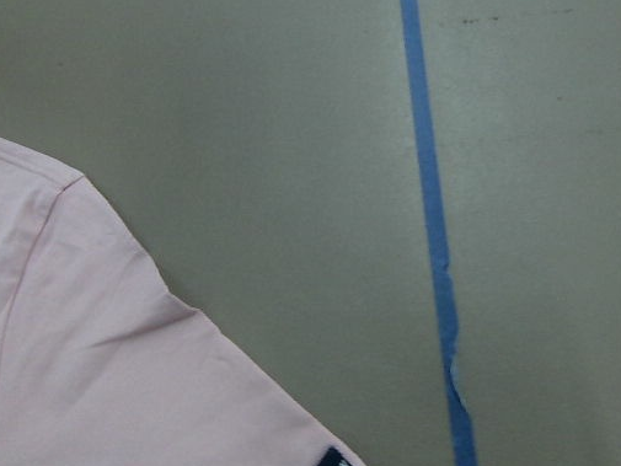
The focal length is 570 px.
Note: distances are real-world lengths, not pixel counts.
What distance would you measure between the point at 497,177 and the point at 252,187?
13.0 cm

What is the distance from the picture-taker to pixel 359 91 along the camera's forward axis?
0.318 meters

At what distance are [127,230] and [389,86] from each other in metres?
0.163

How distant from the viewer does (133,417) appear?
10.95 inches

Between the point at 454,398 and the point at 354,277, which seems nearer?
the point at 454,398

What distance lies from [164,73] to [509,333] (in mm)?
242

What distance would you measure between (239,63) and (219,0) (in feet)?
0.161

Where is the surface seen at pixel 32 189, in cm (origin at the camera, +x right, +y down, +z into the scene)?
(-15.4, -2.4, 32.3)

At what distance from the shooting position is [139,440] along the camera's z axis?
27.4 centimetres

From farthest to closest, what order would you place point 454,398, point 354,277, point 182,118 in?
point 182,118 > point 354,277 > point 454,398

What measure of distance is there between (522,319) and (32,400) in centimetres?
24.0

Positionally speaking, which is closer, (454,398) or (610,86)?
(454,398)

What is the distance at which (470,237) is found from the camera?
0.283 m

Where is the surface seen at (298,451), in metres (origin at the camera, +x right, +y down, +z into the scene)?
(-0.005, 0.100, 0.263)

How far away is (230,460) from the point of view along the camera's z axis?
0.266m

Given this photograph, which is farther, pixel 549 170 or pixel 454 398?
pixel 549 170

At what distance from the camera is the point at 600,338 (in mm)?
260

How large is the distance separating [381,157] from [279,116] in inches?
2.49

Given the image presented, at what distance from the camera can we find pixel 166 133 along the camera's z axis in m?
0.326

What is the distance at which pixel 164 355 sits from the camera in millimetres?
286

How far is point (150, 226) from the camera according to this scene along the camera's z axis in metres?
0.309

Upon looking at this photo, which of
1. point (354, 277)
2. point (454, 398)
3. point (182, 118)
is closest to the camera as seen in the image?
point (454, 398)

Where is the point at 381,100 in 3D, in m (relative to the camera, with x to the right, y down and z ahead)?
(0.040, -0.074, 0.314)
